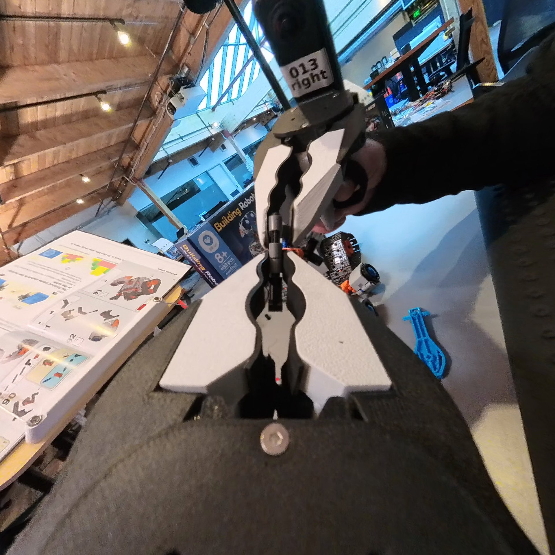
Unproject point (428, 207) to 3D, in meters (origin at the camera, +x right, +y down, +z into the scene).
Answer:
(0.292, -0.135, 0.449)

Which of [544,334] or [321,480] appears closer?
[321,480]

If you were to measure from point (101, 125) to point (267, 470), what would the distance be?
598.5 centimetres

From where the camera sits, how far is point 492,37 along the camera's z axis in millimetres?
3137

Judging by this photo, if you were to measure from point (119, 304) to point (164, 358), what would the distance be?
0.380 m

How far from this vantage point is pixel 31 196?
4.958m

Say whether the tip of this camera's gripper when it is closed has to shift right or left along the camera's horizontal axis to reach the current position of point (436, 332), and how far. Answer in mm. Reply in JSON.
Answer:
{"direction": "right", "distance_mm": 172}

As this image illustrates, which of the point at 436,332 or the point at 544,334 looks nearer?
the point at 544,334

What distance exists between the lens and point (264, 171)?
189 millimetres

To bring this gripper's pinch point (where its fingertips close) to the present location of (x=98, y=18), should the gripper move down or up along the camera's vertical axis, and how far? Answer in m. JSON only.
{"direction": "up", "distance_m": 3.099}

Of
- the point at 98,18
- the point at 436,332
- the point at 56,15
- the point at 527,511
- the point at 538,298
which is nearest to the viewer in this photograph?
the point at 527,511

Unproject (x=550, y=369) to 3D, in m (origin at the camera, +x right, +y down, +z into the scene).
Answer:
(0.190, 0.064, 0.162)

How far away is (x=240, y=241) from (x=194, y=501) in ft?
1.664

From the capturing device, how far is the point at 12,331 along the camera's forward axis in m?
0.315

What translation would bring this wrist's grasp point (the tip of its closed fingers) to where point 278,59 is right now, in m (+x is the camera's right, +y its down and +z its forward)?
(0.000, -0.160, 0.036)

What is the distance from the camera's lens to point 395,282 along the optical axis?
34.7 cm

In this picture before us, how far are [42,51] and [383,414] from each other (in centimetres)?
463.5

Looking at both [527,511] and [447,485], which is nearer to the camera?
[447,485]

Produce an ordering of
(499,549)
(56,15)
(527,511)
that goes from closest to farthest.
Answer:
(499,549)
(527,511)
(56,15)

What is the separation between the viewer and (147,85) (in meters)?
4.314

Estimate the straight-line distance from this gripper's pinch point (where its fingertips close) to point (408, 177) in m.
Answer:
0.217

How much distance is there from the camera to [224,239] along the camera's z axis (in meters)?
0.498

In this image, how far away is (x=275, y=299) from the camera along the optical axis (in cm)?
12.9

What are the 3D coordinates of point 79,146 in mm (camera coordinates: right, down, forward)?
(-3869, -2560, 4546)

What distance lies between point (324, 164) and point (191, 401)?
159 millimetres

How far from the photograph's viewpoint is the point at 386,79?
6.938ft
